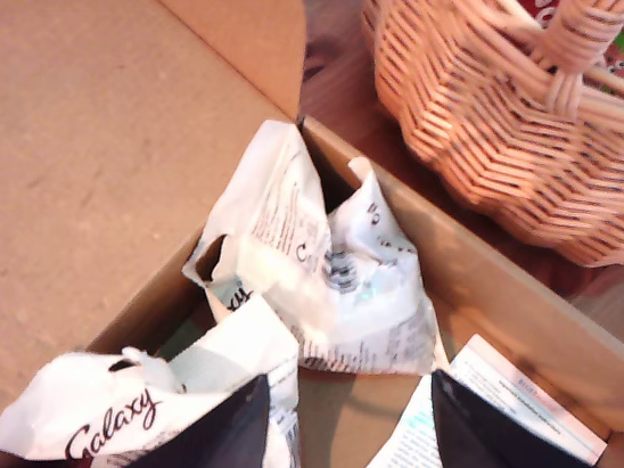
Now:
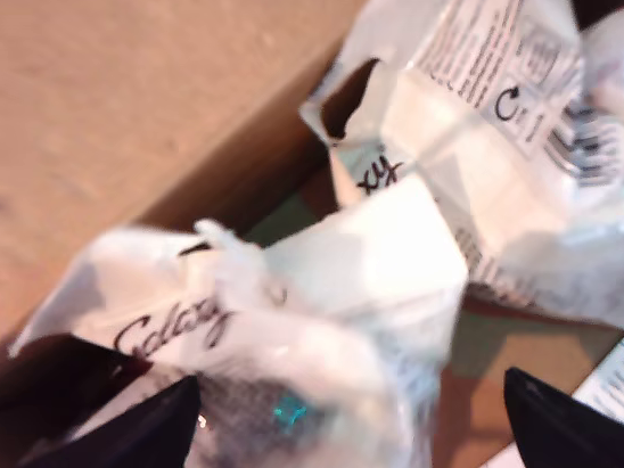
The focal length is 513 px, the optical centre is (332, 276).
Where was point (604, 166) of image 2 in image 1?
[351, 281]
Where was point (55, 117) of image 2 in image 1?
[21, 299]
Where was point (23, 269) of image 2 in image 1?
[5, 400]
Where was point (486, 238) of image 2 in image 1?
[305, 329]
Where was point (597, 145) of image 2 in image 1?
[347, 270]
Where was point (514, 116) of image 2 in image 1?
[305, 259]
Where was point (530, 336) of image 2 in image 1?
[363, 391]
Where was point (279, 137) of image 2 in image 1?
[170, 287]
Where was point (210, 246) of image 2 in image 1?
[131, 364]
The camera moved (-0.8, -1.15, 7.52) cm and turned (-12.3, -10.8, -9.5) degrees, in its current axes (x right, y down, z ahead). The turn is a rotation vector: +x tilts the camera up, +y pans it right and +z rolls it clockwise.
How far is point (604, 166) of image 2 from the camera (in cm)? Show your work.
Same point in image 1: (351, 281)
Lens distortion: small
Without the rotation = (351, 281) rotated by (12.3, 10.8, 9.5) degrees = (459, 180)
Disparity in x = 459 − 604 = -145 px
Pixels from centre = 459 − 332 = 127 px
Depth = (focal length × move right − pixels from centre × move ahead) / disparity = (513 × (-0.8) − 127 × 7.52) / (-145) = (-410.4 − 955.04) / (-145) = -1365.44 / (-145) = 9.4 cm
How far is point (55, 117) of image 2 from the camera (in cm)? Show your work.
Same point in image 1: (21, 299)
Lens distortion: small
Without the rotation = (21, 299) rotated by (12.3, 10.8, 9.5) degrees = (145, 150)
Disparity in x = 145 − 55 = 90 px
Pixels from centre = 145 − 332 = -187 px
Depth = (focal length × move right − pixels from centre × move ahead) / disparity = (513 × (-0.8) − (-187) × 7.52) / 90 = (-410.4 − (-1406.24)) / 90 = 995.84 / 90 = 11.1 cm
